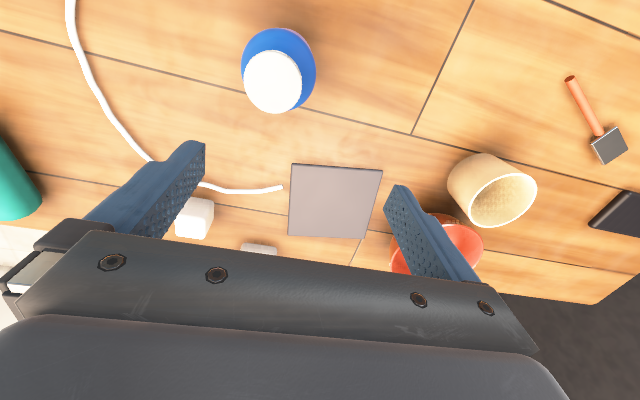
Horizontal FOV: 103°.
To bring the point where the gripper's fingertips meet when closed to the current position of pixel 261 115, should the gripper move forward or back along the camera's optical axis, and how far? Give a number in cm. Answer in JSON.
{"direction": "forward", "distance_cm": 11.0}

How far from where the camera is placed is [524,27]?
232mm

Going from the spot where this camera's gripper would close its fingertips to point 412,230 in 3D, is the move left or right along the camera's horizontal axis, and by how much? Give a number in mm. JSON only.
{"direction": "right", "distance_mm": 56}

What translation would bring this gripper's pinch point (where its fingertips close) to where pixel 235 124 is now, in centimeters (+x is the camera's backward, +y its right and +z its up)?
(-11.4, -7.8, 6.6)

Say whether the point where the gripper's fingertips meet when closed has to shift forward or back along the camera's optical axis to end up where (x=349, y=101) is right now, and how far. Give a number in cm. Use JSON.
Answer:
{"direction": "forward", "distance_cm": 10.7}

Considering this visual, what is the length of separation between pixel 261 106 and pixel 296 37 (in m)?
0.056

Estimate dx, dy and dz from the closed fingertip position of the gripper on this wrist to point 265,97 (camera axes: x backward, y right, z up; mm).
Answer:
(9, -21, 45)

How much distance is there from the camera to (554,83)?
26.1 centimetres

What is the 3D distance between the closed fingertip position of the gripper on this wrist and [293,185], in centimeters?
15.5

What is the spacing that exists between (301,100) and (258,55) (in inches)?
2.09

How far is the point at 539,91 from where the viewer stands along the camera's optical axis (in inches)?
10.41

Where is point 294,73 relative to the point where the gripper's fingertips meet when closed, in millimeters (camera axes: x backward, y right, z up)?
(15, -4, 56)

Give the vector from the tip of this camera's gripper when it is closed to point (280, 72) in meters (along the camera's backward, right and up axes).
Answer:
(0.015, -0.011, 0.056)

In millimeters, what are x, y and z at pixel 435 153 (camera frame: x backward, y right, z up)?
(-298, 135, 54)

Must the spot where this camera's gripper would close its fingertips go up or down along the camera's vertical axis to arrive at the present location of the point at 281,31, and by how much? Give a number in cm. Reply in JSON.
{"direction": "up", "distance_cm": 9.3}

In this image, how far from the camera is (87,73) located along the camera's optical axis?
0.228 m

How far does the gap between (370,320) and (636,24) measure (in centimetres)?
38.3

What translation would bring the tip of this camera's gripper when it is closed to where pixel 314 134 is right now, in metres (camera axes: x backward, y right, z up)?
(-0.125, 0.004, 0.059)

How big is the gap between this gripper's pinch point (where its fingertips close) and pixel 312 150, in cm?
14.2

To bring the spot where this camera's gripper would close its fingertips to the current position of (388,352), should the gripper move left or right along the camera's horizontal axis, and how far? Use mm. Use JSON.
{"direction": "right", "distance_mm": 24}
